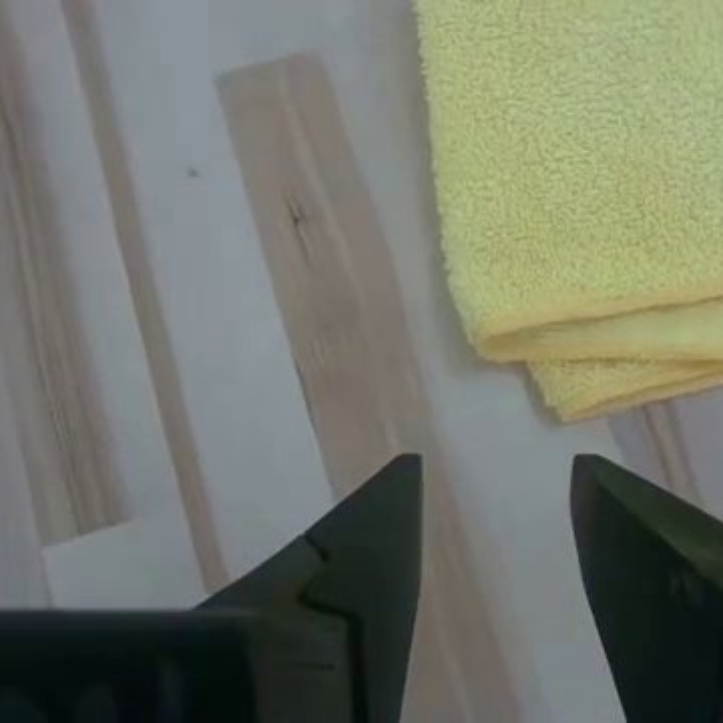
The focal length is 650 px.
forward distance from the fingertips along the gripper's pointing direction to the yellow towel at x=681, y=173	128 millimetres
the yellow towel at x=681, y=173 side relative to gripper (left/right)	Right
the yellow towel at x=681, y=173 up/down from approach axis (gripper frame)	40 millimetres up
